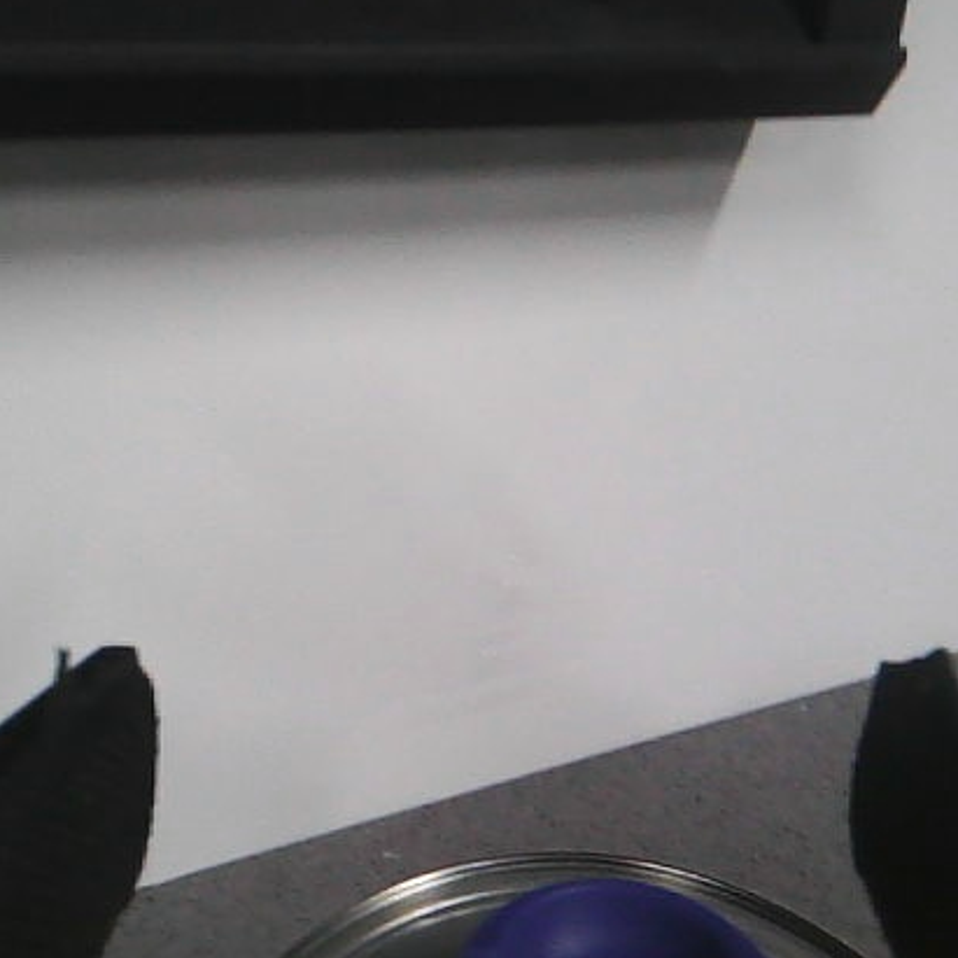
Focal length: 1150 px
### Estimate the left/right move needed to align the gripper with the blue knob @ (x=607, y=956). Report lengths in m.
0.017 m to the right

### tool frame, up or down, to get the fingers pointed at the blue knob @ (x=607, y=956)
Down

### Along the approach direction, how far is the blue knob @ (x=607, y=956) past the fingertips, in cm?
About 6.1 cm

